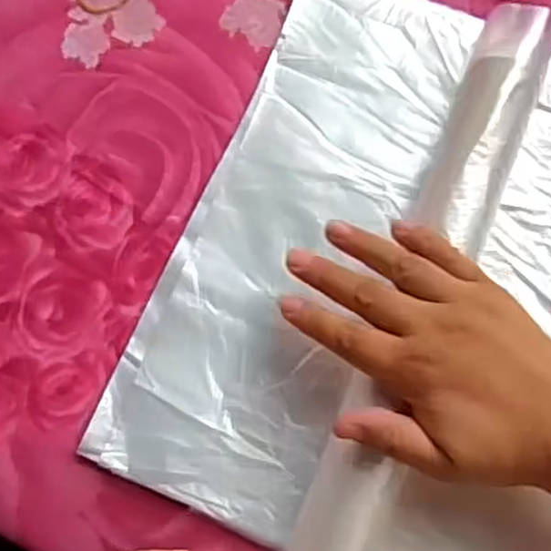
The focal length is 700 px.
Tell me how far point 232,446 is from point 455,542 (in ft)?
0.383

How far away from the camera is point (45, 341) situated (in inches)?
15.09

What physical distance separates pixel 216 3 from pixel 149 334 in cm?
20.5

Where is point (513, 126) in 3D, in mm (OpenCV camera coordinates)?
(120, -76, 356)

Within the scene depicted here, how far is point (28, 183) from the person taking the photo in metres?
0.402

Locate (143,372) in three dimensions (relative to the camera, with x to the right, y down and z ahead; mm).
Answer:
(-70, 51, 370)

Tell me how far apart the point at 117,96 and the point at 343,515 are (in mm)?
264

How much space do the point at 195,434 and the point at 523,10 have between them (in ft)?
0.919

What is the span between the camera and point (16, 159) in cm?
40.5

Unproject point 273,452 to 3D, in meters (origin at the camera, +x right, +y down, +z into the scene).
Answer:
(-0.001, 0.089, 0.357)

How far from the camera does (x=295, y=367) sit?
368 mm

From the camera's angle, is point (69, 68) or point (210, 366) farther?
point (69, 68)

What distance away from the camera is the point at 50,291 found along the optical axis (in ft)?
1.275

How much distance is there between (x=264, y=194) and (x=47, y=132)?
13.5 cm

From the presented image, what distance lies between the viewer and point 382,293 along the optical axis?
323mm

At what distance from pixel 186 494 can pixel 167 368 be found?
0.064 m

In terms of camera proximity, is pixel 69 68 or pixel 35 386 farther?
pixel 69 68

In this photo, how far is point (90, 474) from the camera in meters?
0.367

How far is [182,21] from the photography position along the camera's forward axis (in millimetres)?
421

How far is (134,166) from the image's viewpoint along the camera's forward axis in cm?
40.2
